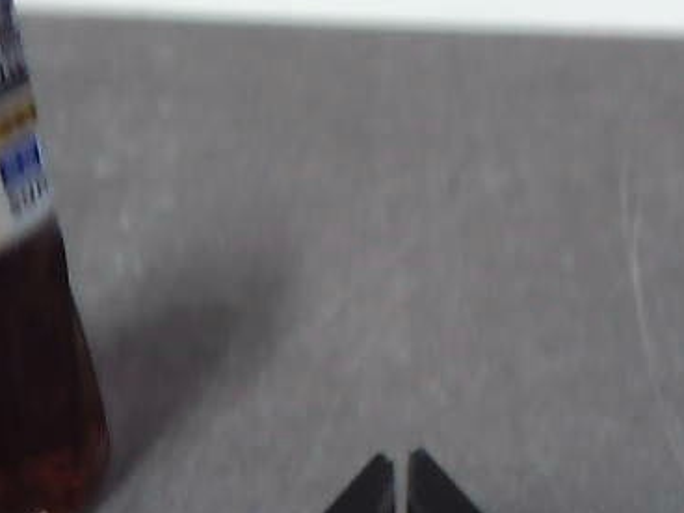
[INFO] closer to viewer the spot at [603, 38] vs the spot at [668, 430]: The spot at [668, 430].
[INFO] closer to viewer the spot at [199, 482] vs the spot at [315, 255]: The spot at [199, 482].
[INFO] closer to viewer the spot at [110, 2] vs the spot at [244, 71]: The spot at [244, 71].
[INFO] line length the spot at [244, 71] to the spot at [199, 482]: 361 mm.
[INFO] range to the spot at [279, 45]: 618 mm.
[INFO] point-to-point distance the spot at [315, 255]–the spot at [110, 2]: 381 mm.
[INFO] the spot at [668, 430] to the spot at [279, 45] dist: 424 mm.
